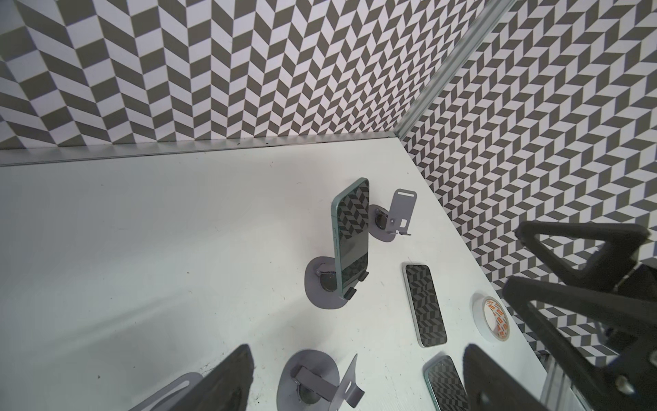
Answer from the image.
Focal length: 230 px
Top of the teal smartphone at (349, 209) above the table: 17 centimeters
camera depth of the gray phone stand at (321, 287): 37 centimeters
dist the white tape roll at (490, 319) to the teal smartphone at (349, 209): 46 centimeters
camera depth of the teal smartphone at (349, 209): 27 centimeters
